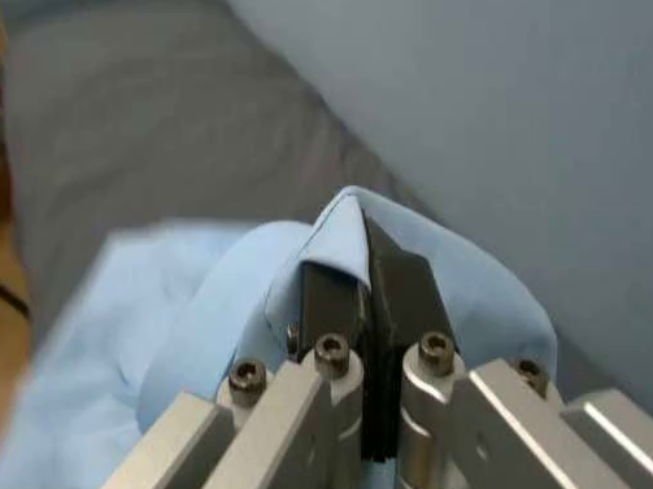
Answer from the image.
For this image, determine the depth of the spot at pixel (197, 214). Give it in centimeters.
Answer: That's 63 cm.
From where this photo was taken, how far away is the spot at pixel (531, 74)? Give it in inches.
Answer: Its depth is about 20 in.
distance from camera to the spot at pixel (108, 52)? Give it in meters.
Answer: That's 0.98 m.
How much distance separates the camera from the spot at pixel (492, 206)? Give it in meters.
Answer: Around 0.59 m.
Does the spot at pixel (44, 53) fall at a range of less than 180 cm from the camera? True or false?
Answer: true
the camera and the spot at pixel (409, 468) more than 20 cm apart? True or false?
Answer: false
